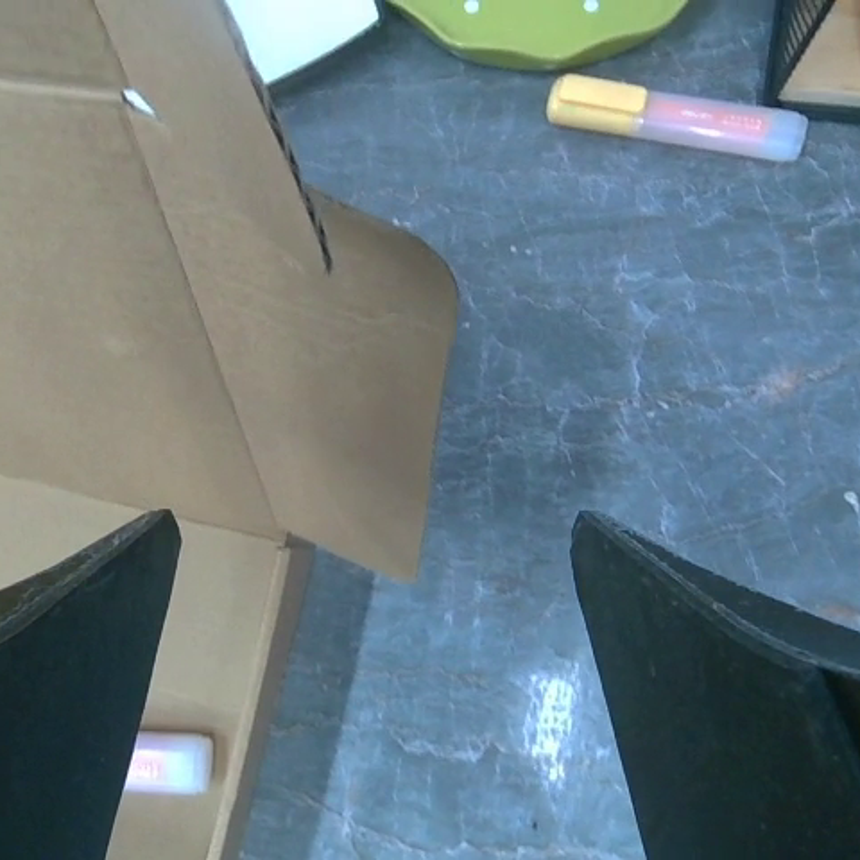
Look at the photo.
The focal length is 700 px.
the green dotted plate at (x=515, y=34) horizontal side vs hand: Right
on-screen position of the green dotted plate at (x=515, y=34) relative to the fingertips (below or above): Above
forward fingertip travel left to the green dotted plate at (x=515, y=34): 30 cm
